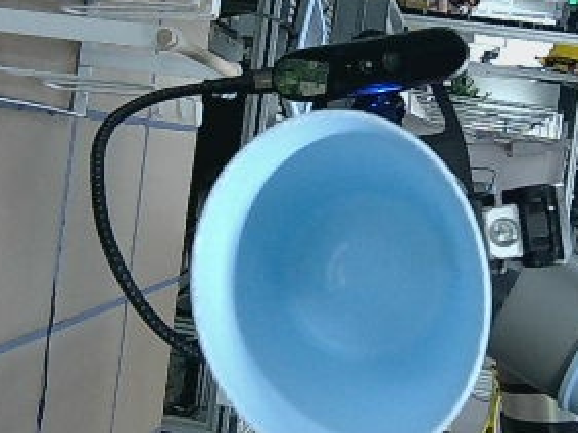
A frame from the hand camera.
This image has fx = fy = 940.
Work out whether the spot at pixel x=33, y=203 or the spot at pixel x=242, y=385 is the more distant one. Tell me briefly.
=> The farther one is the spot at pixel x=33, y=203.
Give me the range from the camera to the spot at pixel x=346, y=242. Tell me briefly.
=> Its depth is about 27.2 centimetres.
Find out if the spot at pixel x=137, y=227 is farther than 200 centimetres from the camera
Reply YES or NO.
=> NO
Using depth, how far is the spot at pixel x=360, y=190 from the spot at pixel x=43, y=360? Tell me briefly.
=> 87.3 centimetres
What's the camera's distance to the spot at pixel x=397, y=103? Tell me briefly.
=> Its depth is about 41.6 centimetres.
